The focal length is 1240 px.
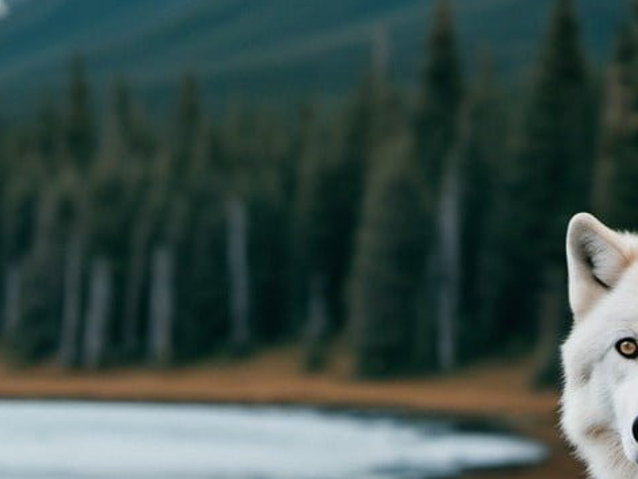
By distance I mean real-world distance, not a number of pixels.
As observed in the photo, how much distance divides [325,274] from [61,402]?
50.3ft

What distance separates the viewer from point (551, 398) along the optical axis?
48.5 meters

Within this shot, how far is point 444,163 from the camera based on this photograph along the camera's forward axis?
58749 mm

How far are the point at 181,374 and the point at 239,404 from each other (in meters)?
10.2

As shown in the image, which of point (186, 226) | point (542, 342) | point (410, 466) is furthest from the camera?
point (186, 226)

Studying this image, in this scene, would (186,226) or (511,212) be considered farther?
(186,226)

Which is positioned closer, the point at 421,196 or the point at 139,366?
the point at 421,196

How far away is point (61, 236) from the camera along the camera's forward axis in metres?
70.9

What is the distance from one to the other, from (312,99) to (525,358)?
28664 mm

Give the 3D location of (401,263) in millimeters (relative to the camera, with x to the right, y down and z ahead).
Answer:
(3752, 1142, 57252)

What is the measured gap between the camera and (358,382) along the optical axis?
187 feet

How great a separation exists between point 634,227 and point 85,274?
36.8m

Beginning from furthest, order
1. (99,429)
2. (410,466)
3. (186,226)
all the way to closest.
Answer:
(186,226) → (99,429) → (410,466)

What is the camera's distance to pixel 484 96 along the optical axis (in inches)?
2358

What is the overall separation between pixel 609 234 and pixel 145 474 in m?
27.2

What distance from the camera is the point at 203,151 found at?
69736 mm

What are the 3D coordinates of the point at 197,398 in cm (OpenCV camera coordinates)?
(-575, 753, 5805)

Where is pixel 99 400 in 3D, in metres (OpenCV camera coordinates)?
(-10.74, 7.83, 59.71)

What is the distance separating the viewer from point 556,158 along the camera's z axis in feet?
178

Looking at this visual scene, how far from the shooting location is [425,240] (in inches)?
2272

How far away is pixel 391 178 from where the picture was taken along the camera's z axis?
56571 millimetres

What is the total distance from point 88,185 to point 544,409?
32722 mm
